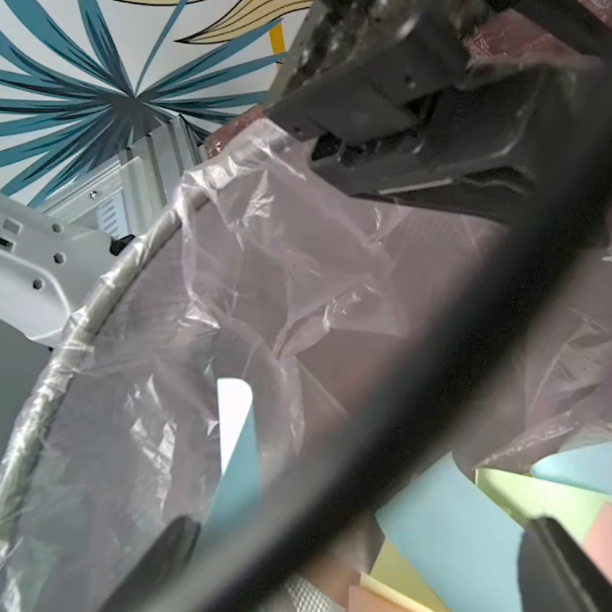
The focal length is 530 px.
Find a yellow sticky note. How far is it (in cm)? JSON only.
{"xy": [533, 499], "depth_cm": 26.6}
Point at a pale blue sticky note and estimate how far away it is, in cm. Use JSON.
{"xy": [448, 529], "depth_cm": 25.5}
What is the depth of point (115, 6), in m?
0.546
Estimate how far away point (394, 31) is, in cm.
9.7
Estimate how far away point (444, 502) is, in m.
0.266
